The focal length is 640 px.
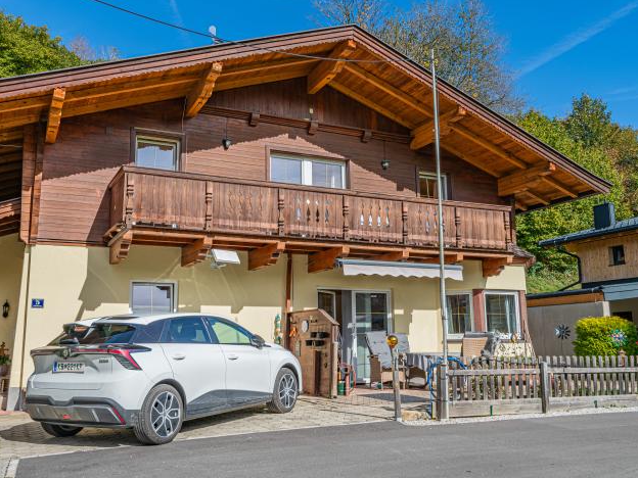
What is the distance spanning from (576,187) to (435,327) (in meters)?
5.36

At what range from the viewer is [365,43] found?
47.3ft

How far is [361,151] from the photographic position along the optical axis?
15900 mm

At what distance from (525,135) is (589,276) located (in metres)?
11.7

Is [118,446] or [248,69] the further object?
[248,69]

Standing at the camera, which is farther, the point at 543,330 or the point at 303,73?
the point at 543,330

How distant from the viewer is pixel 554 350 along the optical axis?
23578mm

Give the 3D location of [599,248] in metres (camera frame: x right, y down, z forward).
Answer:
(10.70, 0.36, 24.97)

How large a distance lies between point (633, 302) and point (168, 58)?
2002 centimetres

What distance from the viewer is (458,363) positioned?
12.4 m

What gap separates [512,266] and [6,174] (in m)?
12.8

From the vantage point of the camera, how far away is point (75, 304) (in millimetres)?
12154

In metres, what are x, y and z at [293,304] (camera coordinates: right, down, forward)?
(-0.56, 1.46, 14.23)

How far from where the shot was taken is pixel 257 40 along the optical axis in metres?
13.1

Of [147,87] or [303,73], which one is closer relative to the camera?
[147,87]

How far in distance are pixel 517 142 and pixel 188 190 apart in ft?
26.9

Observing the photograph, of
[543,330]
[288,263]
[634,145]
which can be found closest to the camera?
[288,263]

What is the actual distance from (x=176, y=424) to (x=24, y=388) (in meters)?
5.09

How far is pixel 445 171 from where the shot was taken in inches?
664

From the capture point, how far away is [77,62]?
4033 cm

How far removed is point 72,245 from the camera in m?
12.3

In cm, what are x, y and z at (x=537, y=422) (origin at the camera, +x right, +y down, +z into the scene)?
(326, 274, 981)

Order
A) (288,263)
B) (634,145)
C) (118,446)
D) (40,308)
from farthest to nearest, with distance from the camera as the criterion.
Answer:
(634,145) > (288,263) > (40,308) > (118,446)
